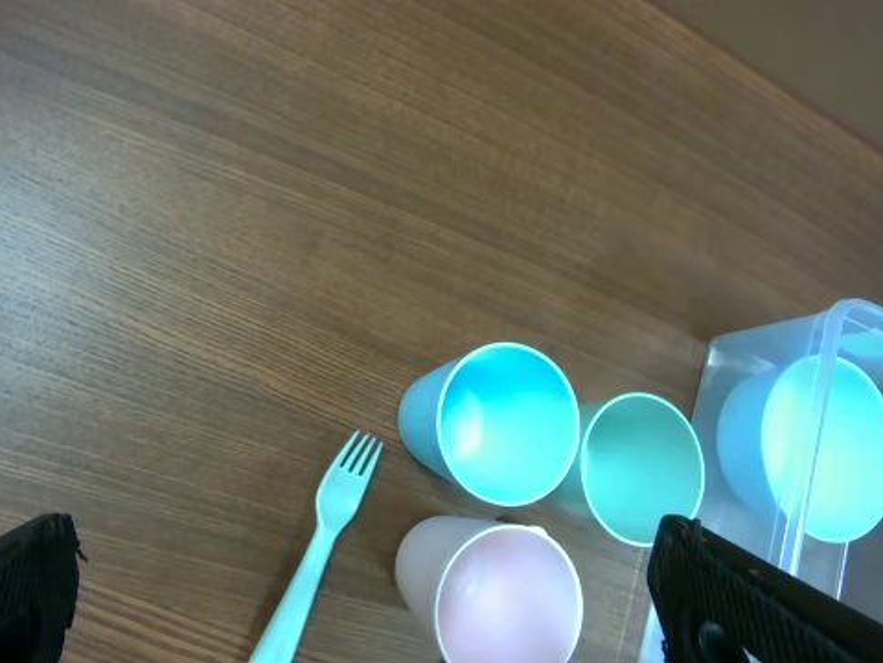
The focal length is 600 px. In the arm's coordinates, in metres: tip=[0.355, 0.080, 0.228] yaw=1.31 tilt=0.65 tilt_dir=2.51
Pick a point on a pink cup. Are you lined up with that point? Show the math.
Pink cup: pixel (486, 577)
Going straight down, the gripper lands at: (245, 453)
Gap right in the image ≈ 0.114 m
Gap up in the image ≈ -0.056 m
Image right, in the arm's axes = (cos(yaw), sin(yaw)) = (cos(1.31), sin(1.31)) = (0.258, 0.966)
Image up, in the arm's axes = (-sin(yaw), cos(yaw)) = (-0.966, 0.258)
Move = gap right × image right + gap up × image up = 0.114 × (0.258, 0.966) + (-0.056) × (-0.966, 0.258) = (0.084, 0.096) m
New position = tip + move = (0.355, 0.080) + (0.084, 0.096) = (0.439, 0.176) m
Length of the move = √(0.084² + 0.096²) = 0.128 m
Lined up (within 0.02 m)? 0.128 ≥ 0.02, so no
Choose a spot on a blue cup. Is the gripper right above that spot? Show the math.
Blue cup: pixel (490, 407)
Going straight down, the gripper lands at: (245, 453)
Gap right in the image ≈ 0.140 m
Gap up in the image ≈ 0.027 m
Image right, in the arm's axes = (cos(yaw), sin(yaw)) = (cos(1.31), sin(1.31)) = (0.258, 0.966)
Image up, in the arm's axes = (-sin(yaw), cos(yaw)) = (-0.966, 0.258)
Move = gap right × image right + gap up × image up = 0.140 × (0.258, 0.966) + 0.027 × (-0.966, 0.258) = (0.010, 0.142) m
New position = tip + move = (0.355, 0.080) + (0.010, 0.142) = (0.365, 0.222) m
Length of the move = √(0.010² + 0.142²) = 0.142 m
Lined up (within 0.02 m)? 0.142 ≥ 0.02, so no
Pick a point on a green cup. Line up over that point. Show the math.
Green cup: pixel (637, 481)
Going straight down, the gripper lands at: (245, 453)
Gap right in the image ≈ 0.212 m
Gap up in the image ≈ -0.013 m
Image right, in the arm's axes = (cos(yaw), sin(yaw)) = (cos(1.31), sin(1.31)) = (0.258, 0.966)
Image up, in the arm's axes = (-sin(yaw), cos(yaw)) = (-0.966, 0.258)
Move = gap right × image right + gap up × image up = 0.212 × (0.258, 0.966) + (-0.013) × (-0.966, 0.258) = (0.067, 0.201) m
New position = tip + move = (0.355, 0.080) + (0.067, 0.201) = (0.422, 0.281) m
Length of the move = √(0.067² + 0.201²) = 0.212 m
Lined up to begin with (within 0.02 m)? 0.212 ≥ 0.02, so no
